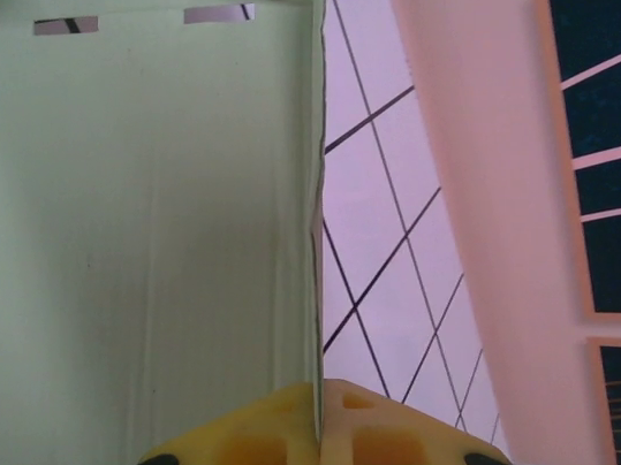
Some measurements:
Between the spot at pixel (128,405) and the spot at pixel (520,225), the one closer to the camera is the spot at pixel (128,405).
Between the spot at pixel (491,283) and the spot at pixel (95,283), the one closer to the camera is the spot at pixel (95,283).
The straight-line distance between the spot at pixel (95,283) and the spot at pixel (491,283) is 44 cm.
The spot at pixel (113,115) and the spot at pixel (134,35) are 4 cm apart.
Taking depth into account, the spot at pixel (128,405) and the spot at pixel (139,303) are 4 cm apart.
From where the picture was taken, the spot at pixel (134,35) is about 19 cm away.
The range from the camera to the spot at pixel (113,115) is 18 cm.
